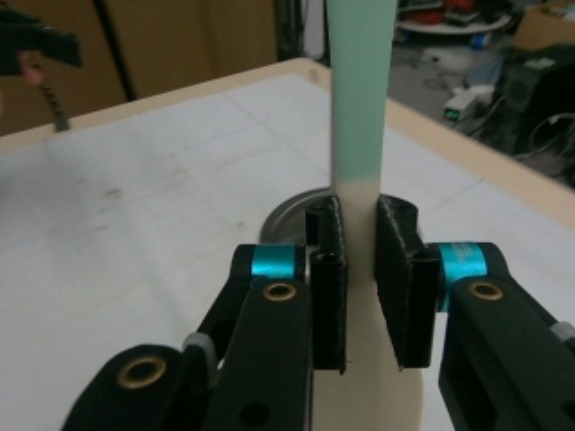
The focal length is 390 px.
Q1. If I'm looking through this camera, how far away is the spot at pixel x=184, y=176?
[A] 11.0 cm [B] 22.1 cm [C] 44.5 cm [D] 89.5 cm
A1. [C]

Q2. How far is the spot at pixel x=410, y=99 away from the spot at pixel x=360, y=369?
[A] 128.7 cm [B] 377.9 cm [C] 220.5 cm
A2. [C]

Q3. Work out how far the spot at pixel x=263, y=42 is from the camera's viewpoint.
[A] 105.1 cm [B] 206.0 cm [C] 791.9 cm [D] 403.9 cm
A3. [B]

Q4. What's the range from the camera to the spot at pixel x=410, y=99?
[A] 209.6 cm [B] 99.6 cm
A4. [A]

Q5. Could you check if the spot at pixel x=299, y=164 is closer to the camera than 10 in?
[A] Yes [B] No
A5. [B]

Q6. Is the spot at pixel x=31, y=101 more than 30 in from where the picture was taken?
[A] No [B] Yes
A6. [B]

